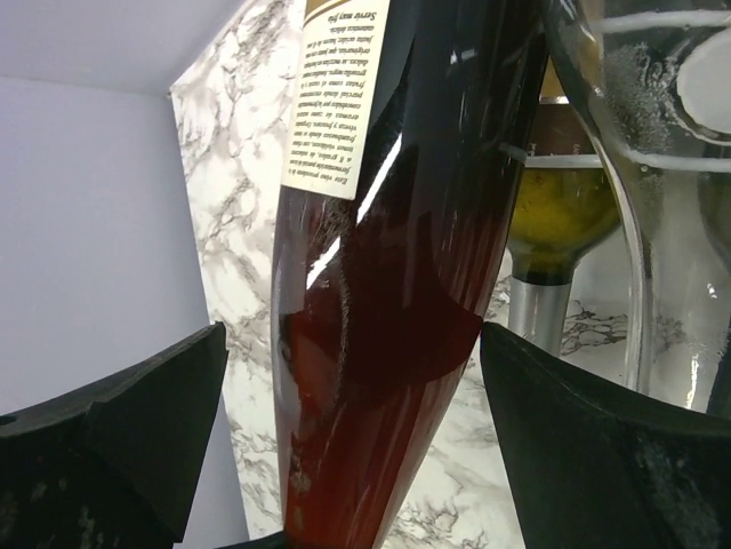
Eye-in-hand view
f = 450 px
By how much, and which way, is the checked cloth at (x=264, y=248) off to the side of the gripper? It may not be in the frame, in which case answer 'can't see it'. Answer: can't see it
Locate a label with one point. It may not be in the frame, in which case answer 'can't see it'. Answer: (x=337, y=92)
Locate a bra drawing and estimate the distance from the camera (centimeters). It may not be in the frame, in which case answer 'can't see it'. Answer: can't see it
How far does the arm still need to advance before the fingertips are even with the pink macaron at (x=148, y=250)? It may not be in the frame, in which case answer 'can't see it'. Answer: can't see it
